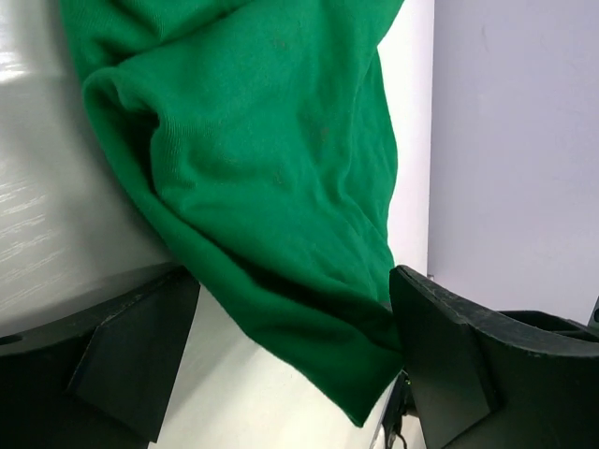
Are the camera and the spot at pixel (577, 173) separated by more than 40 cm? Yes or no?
yes
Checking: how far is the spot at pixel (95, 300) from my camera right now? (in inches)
4.4
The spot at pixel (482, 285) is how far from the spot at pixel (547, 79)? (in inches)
16.6
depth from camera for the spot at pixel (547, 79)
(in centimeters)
57.7
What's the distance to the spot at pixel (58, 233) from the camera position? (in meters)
0.100
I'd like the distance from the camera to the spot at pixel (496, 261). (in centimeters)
75.2
